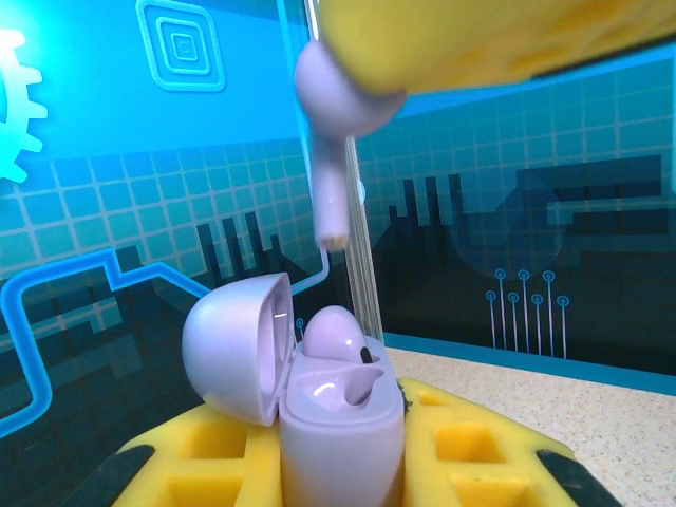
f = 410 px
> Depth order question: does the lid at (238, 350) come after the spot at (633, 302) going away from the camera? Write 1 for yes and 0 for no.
0
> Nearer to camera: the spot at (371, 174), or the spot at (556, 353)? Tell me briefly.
The closer one is the spot at (556, 353).
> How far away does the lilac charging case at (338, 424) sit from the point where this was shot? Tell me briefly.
Looks like 2.5 inches.
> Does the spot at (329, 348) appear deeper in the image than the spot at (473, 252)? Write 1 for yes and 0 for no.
0
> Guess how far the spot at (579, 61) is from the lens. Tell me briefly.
It's 2.4 inches away.
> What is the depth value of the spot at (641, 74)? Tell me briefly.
About 19.5 inches from the camera.
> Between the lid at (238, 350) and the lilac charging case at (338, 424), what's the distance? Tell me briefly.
Close to 0.8 inches.
